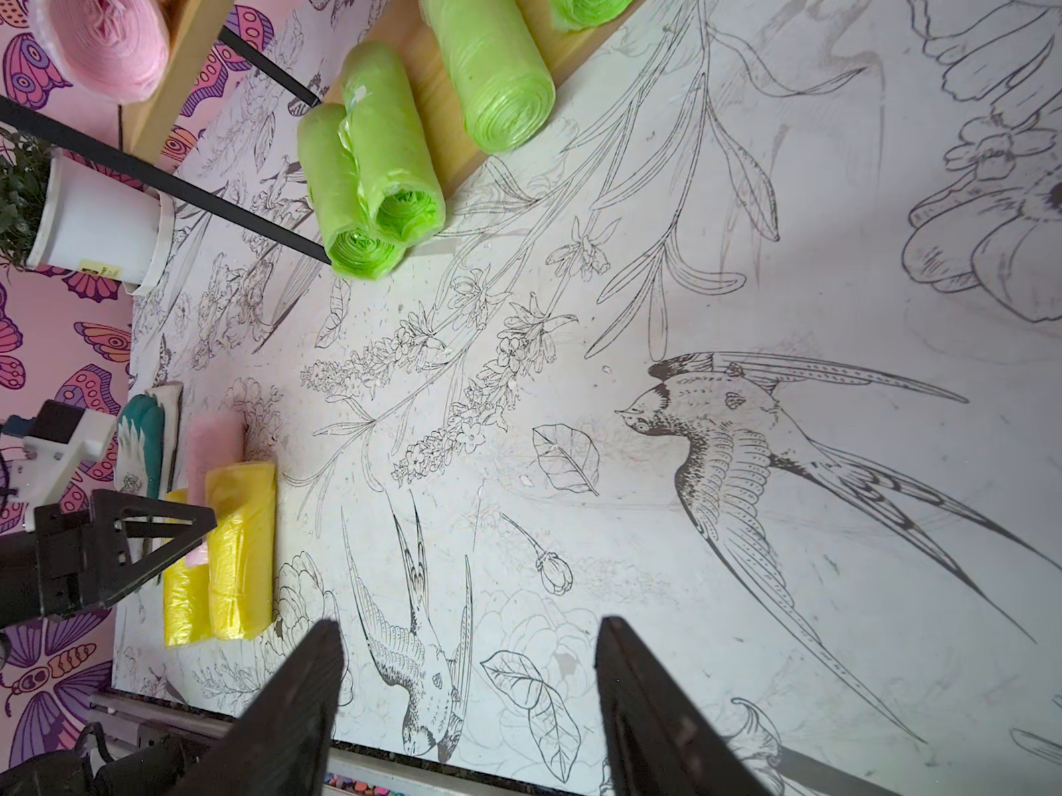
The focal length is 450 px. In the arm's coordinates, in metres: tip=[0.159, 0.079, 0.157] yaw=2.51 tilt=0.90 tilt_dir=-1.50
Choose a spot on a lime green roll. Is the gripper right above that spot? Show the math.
Lime green roll: at (498, 70)
Where the gripper would land: (673, 554)
Error right in the image ≈ -0.061 m
Error up in the image ≈ 0.241 m
Image right, in the arm's axes = (cos(yaw), sin(yaw)) = (cos(2.51), sin(2.51)) = (-0.807, 0.590)
Image up, in the arm's axes = (-sin(yaw), cos(yaw)) = (-0.590, -0.807)
Move = error right · image right + error up · image up = -0.061 · (-0.807, 0.590) + 0.241 · (-0.590, -0.807) = (-0.093, -0.230) m
Target = tip + move = (0.159, 0.079) + (-0.093, -0.230) = (0.066, -0.151) m
Distance to move = √((-0.093)² + (-0.230)²) = 0.248 m
Lined up (within 0.02 m)? 0.248 ≥ 0.02, so no
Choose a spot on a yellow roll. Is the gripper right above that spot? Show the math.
Yellow roll: at (241, 485)
Where the gripper would land: (673, 554)
Error right in the image ≈ -0.350 m
Error up in the image ≈ 0.024 m
Image right, in the arm's axes = (cos(yaw), sin(yaw)) = (cos(2.51), sin(2.51)) = (-0.807, 0.590)
Image up, in the arm's axes = (-sin(yaw), cos(yaw)) = (-0.590, -0.807)
Move = error right · image right + error up · image up = -0.350 · (-0.807, 0.590) + 0.024 · (-0.590, -0.807) = (0.268, -0.226) m
Target = tip + move = (0.159, 0.079) + (0.268, -0.226) = (0.427, -0.147) m
Distance to move = √(0.268² + (-0.226)²) = 0.351 m
Lined up (within 0.02 m)? 0.351 ≥ 0.02, so no
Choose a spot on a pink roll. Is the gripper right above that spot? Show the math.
Pink roll: at (103, 40)
Where the gripper would land: (673, 554)
Error right in the image ≈ -0.174 m
Error up in the image ≈ 0.213 m
Image right, in the arm's axes = (cos(yaw), sin(yaw)) = (cos(2.51), sin(2.51)) = (-0.807, 0.590)
Image up, in the arm's axes = (-sin(yaw), cos(yaw)) = (-0.590, -0.807)
Move = error right · image right + error up · image up = -0.174 · (-0.807, 0.590) + 0.213 · (-0.590, -0.807) = (0.015, -0.275) m
Target = tip + move = (0.159, 0.079) + (0.015, -0.275) = (0.174, -0.196) m
Distance to move = √(0.015² + (-0.275)²) = 0.275 m
Lined up (within 0.02 m)? 0.275 ≥ 0.02, so no
